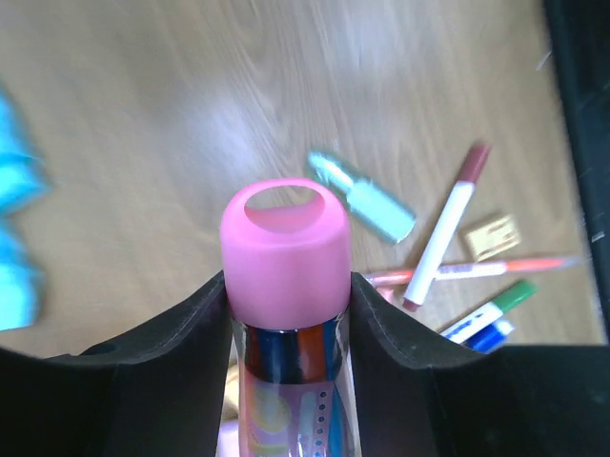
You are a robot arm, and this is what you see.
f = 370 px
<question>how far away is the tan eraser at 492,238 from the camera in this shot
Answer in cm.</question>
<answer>24.9 cm</answer>
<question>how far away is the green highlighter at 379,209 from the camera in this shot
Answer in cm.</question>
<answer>24.2 cm</answer>
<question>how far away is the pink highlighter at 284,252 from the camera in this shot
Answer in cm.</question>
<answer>10.4 cm</answer>
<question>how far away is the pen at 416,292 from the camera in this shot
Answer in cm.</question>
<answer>24.2 cm</answer>
